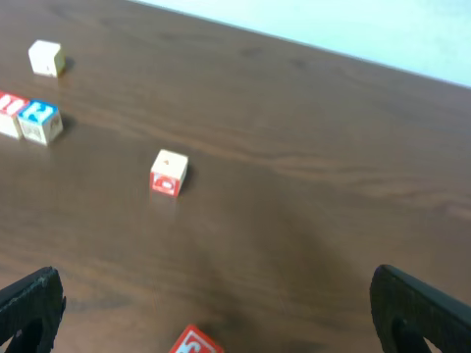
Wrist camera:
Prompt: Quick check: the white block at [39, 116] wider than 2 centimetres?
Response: Yes.

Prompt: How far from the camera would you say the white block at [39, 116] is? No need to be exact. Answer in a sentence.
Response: It's about 32 centimetres away.

